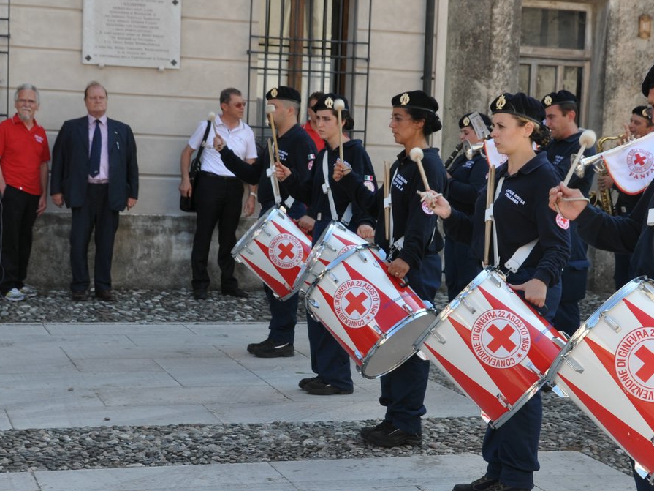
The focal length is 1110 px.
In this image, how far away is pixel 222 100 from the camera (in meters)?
10.6

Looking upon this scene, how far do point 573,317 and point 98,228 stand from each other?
15.8 ft

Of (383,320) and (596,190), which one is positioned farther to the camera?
(596,190)

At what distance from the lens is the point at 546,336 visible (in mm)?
4252

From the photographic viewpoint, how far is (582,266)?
7.73 meters

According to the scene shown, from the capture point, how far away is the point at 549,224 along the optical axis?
4.69m

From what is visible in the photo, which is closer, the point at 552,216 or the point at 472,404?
the point at 552,216

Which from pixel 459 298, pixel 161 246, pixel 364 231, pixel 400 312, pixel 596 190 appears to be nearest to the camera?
pixel 459 298

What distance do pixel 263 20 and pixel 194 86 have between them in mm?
1037

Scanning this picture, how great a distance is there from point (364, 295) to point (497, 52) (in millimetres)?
7368

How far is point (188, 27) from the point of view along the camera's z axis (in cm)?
1119

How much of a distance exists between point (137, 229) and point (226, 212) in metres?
0.94

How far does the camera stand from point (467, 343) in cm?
436

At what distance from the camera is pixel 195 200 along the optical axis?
1099cm

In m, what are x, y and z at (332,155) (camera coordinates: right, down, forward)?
(0.04, -0.57, 7.09)

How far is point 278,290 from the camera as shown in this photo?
688 cm

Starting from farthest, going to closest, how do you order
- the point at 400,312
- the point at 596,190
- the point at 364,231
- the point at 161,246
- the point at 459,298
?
the point at 161,246 > the point at 596,190 > the point at 364,231 > the point at 400,312 > the point at 459,298

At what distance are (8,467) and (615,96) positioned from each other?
29.9ft

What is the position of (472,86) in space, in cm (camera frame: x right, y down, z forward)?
(158, -173, 1206)

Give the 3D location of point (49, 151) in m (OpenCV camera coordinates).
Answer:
(-2.64, -0.90, 10.63)

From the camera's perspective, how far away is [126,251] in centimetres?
1113

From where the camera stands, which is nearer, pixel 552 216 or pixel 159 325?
pixel 552 216

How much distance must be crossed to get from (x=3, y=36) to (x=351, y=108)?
11.6ft
